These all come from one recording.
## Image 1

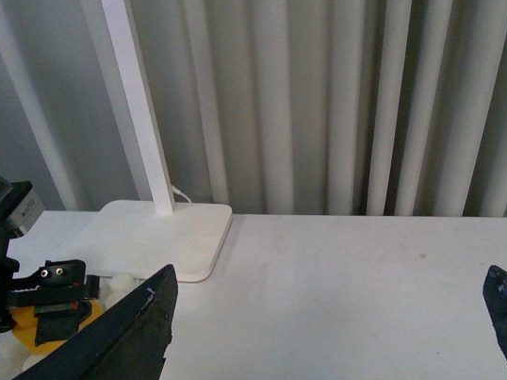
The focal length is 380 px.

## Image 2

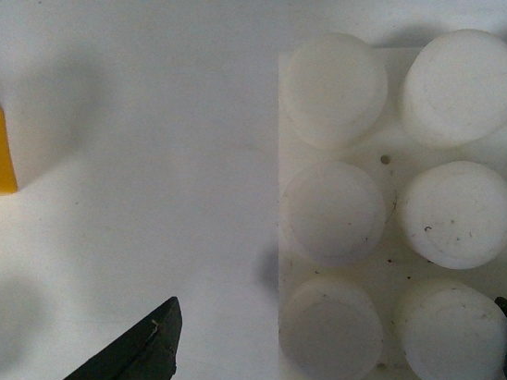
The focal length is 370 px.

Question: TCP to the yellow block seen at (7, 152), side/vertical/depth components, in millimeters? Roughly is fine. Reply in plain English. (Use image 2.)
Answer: 115 millimetres to the left, 26 millimetres up and 55 millimetres forward to reach the yellow block seen at (7, 152).

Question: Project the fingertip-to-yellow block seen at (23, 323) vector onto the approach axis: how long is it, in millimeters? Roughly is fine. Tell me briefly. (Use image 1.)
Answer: About 117 millimetres.

